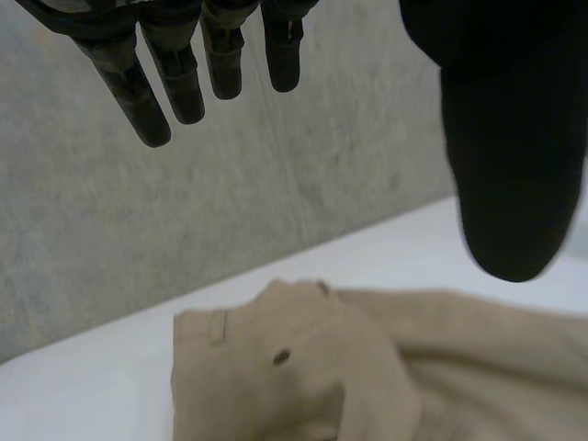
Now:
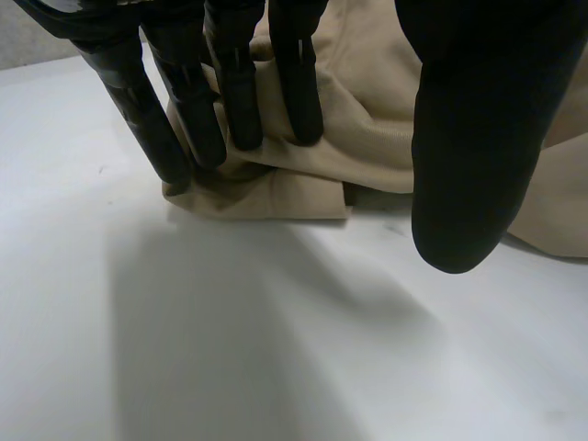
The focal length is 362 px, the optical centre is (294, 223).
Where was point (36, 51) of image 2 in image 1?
[202, 277]
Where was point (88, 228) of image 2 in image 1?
out of view
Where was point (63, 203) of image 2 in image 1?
out of view
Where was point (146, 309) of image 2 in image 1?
out of view
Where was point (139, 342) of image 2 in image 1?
out of view
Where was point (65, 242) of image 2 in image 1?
out of view
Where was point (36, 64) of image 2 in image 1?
[202, 290]
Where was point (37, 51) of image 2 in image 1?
[203, 277]
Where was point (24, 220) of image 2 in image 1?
out of view
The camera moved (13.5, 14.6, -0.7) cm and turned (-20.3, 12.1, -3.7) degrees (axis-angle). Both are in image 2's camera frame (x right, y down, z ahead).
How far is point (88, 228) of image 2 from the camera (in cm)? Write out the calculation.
Match in image 1: out of view, so can't triangulate
Depth by eye ≈ 27.6 cm
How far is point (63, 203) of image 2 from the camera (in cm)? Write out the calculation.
Match in image 1: out of view, so can't triangulate
Depth by eye ≈ 30.0 cm
